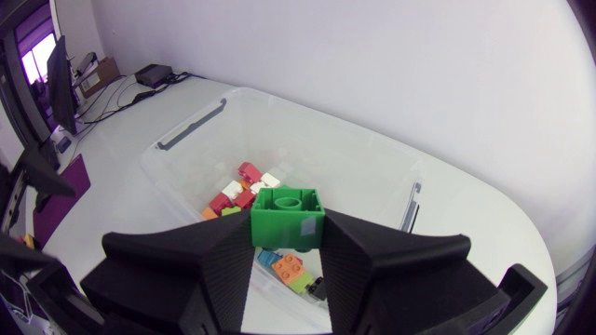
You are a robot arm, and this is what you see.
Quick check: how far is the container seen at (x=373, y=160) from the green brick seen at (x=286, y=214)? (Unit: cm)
Best guess: 17.2 centimeters.

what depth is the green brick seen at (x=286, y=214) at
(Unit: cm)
9.0 centimeters or so.

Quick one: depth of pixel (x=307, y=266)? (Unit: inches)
It's roughly 11.2 inches from the lens.

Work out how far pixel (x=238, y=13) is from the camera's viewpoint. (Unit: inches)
I'd say 19.2 inches.

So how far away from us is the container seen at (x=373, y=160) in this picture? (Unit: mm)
Somewhere near 229 millimeters.

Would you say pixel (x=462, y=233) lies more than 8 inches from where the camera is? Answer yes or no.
Yes

